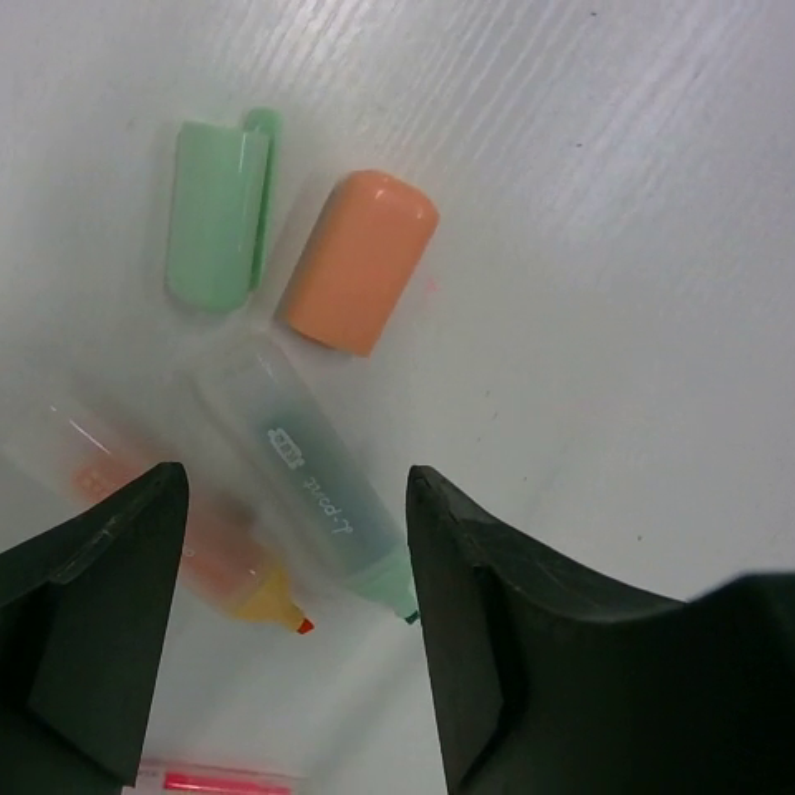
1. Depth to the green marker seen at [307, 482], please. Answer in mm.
175 millimeters
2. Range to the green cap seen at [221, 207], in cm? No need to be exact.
14 centimeters
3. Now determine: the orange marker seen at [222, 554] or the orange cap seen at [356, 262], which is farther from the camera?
the orange marker
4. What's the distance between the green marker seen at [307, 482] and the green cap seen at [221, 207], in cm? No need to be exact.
7 centimeters
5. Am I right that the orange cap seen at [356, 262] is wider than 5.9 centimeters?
no
